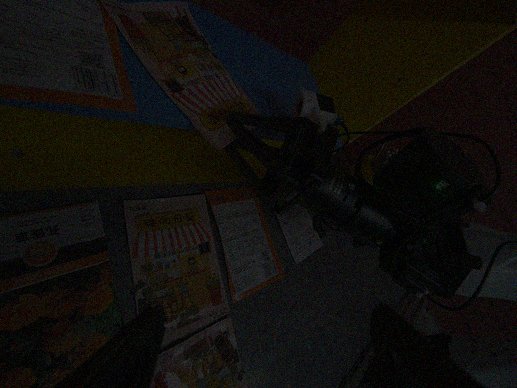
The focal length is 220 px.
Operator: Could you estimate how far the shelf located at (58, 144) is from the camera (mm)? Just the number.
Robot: 271
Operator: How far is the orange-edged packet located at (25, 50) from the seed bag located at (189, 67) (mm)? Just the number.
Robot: 134
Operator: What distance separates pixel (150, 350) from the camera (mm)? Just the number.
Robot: 89
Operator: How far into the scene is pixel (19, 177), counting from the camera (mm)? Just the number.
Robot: 241
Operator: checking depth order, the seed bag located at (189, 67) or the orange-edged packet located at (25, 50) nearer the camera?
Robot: orange-edged packet
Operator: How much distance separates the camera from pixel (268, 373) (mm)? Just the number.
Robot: 317
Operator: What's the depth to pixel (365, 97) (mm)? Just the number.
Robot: 394
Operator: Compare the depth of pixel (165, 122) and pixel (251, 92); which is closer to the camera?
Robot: pixel (165, 122)
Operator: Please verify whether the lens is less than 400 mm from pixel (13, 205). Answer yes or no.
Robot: yes
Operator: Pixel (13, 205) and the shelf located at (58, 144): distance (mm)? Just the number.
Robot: 76
